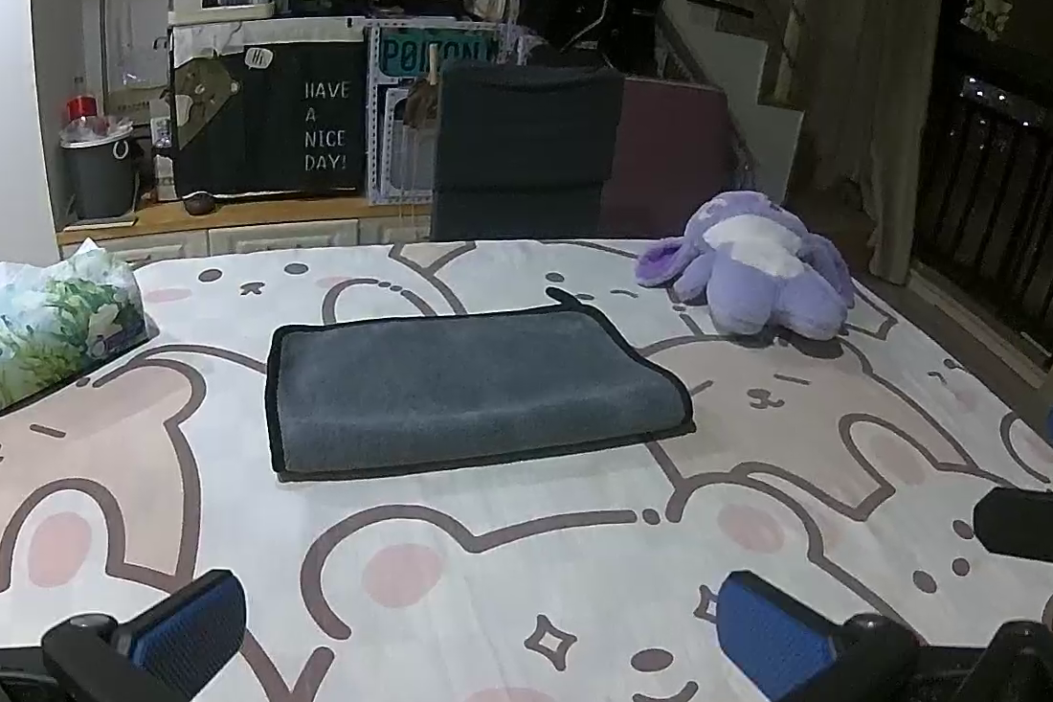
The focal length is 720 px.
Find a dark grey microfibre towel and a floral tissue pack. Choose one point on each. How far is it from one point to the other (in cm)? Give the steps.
Dark grey microfibre towel: pixel (411, 392), depth ≈ 51.6 cm
Floral tissue pack: pixel (16, 331), depth ≈ 45.6 cm
Offset across the image ≈ 30.3 cm
Depth offset = 51.6 - 45.6 = 6.0 cm
Straight-line distance = √(offset across the image² + depth offset²) = √(30.3² + 6.0²) = 30.9 cm
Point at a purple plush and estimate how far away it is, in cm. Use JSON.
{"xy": [746, 254], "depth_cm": 65.8}
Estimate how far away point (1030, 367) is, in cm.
215.6
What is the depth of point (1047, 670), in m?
0.07
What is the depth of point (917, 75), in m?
2.36
